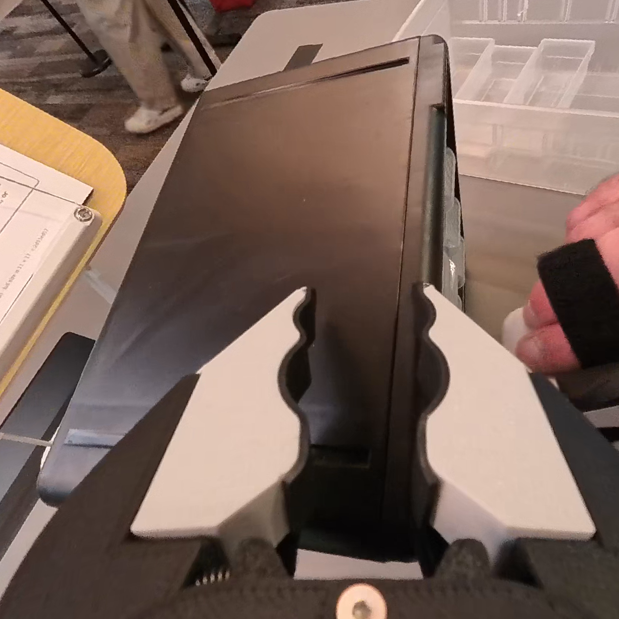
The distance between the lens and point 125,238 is 0.63 m.
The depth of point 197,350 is 0.18 m.
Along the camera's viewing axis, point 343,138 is 0.21 m out.
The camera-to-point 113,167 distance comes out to 0.38 m.
